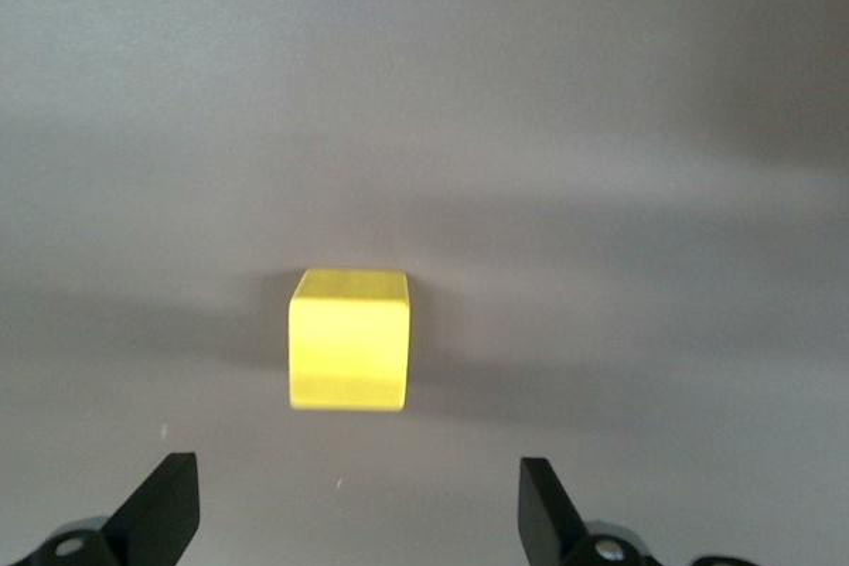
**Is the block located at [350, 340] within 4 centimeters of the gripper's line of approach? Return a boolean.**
true

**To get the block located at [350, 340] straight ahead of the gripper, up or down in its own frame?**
up

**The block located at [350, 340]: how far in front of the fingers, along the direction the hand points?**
approx. 0.068 meters

